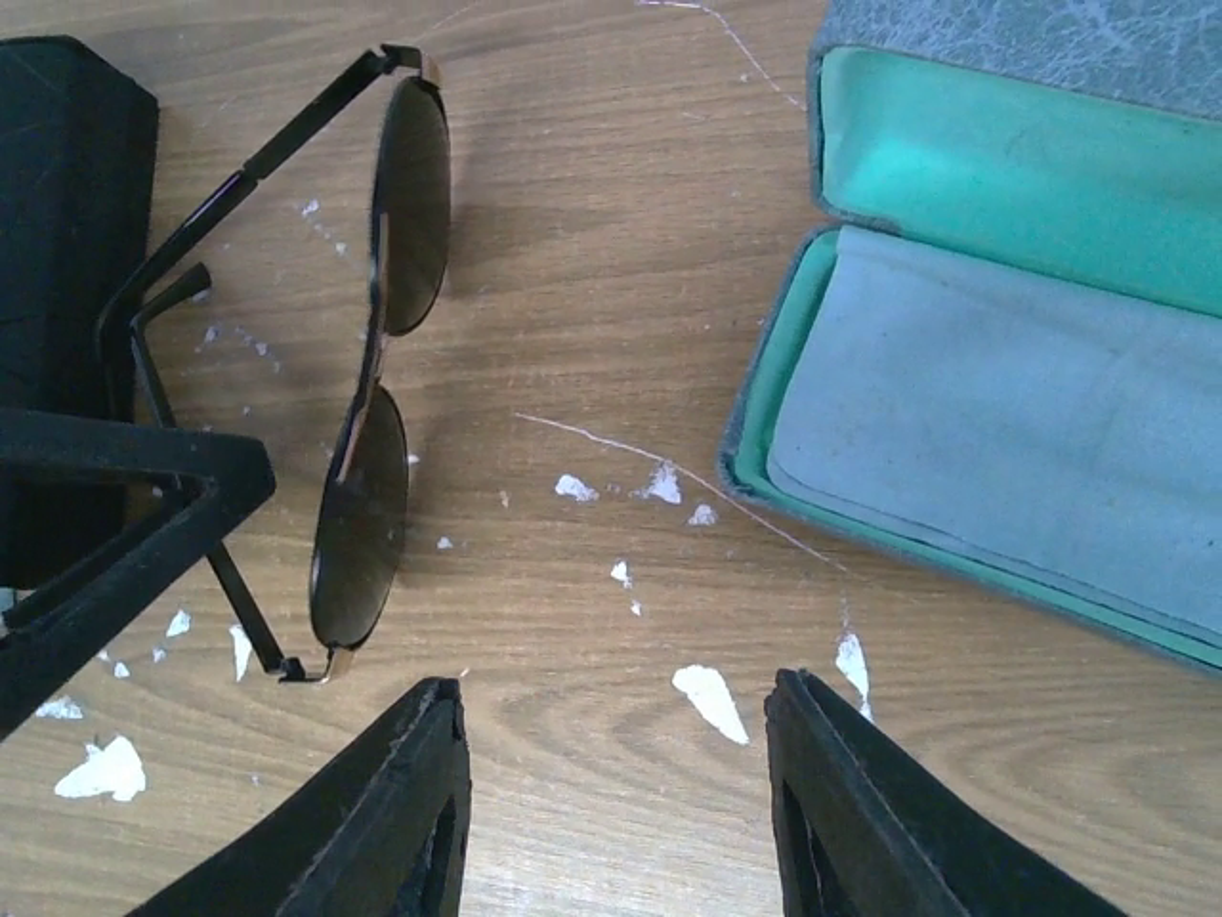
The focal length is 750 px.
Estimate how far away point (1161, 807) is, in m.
0.15
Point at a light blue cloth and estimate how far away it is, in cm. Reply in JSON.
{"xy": [1012, 419], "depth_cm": 16.7}
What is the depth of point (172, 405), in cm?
23.2
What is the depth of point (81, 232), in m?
0.22
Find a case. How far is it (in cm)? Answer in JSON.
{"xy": [982, 390], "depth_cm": 16.8}
